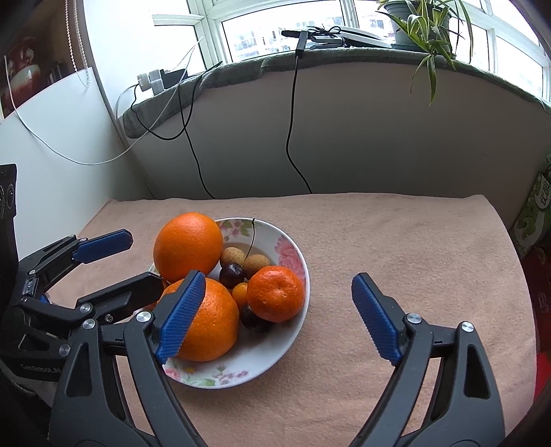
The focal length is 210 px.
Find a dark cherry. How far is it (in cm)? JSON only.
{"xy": [232, 275], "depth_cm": 17.9}
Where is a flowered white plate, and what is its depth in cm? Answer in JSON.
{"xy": [253, 354], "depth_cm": 13.6}
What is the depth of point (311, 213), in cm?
26.3
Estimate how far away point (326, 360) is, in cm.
13.6
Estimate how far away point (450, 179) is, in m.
0.335
